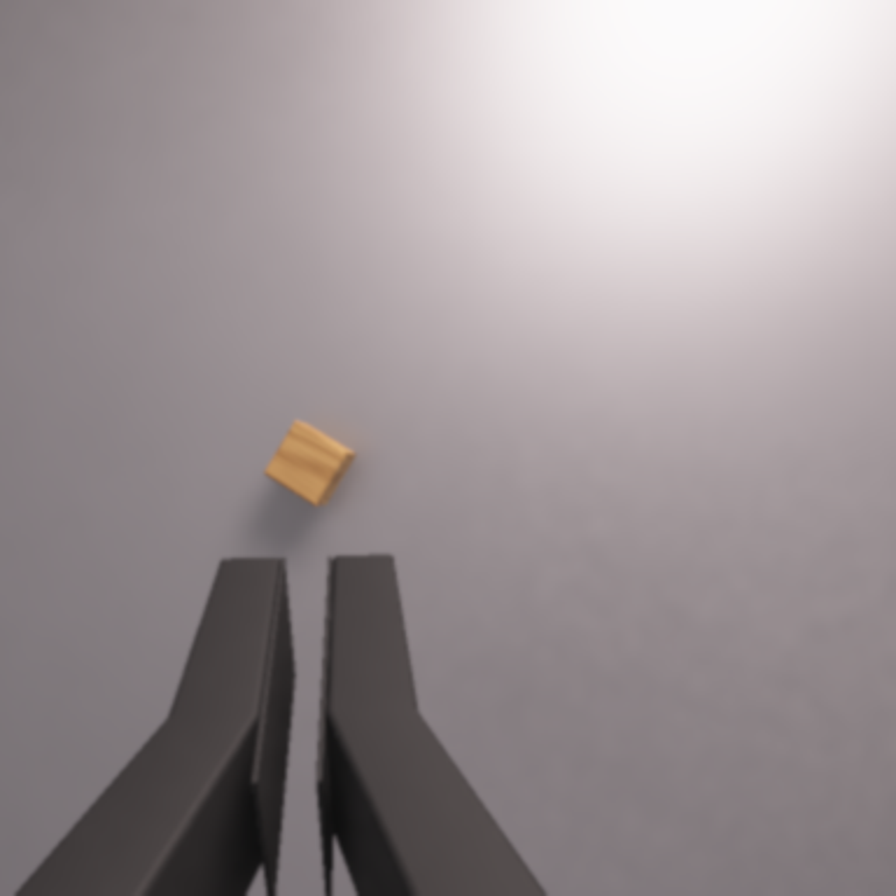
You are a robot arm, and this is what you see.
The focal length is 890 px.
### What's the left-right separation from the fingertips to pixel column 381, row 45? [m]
Lining my fingers up with pixel column 381, row 45 takes a sideways move of 0.016 metres to the right.

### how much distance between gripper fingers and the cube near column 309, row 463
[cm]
The cube near column 309, row 463 lies roughly 26.0 centimetres from the fingertips.

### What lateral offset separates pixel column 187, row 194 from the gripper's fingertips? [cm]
To be in line with pixel column 187, row 194, the fingertips should slide 7.7 centimetres to the left.

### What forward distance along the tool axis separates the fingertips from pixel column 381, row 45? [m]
In the gripper's forward direction, the gap from the tips to pixel column 381, row 45 measures 0.358 metres.

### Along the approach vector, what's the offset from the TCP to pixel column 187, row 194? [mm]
Along the tool axis, pixel column 187, row 194 sits beyond the tool tip by 333 millimetres.

